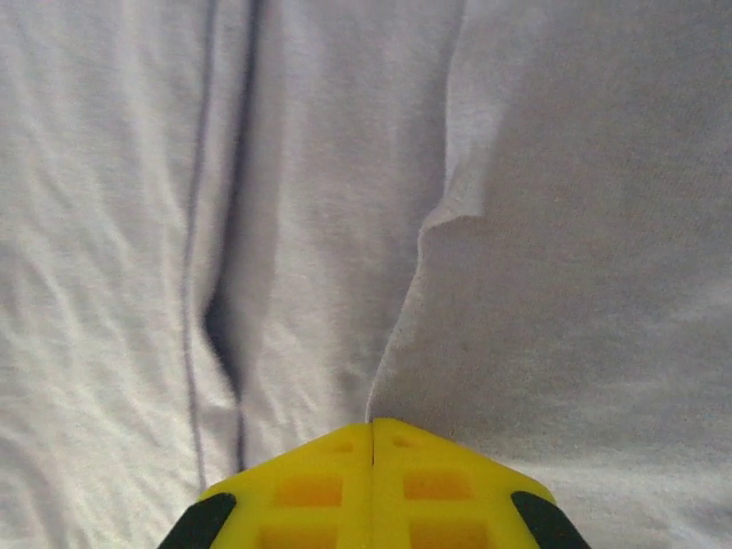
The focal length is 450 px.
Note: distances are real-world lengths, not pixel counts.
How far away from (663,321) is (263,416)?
0.327 ft

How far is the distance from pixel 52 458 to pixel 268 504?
0.486 feet

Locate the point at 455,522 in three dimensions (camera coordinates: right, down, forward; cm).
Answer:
(1.2, 3.2, 5.8)

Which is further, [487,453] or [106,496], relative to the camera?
[106,496]

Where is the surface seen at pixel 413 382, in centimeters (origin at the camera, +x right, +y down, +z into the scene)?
(1.0, 2.4, 10.1)

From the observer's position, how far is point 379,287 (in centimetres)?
10.2

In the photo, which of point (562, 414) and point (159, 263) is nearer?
point (562, 414)

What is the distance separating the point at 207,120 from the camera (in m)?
0.103

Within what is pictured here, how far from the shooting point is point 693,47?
7.3 cm

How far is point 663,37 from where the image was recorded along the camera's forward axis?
0.240ft

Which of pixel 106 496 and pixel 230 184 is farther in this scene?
pixel 106 496

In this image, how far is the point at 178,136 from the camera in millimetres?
106

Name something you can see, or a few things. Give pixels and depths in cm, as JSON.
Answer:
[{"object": "lavender T-shirt", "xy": [550, 172], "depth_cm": 8.5}]

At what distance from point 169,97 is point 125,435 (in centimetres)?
10.9

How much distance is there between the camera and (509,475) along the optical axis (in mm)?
67

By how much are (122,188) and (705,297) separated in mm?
134

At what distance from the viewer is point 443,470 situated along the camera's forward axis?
0.071 meters

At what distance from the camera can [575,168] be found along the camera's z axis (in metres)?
0.083
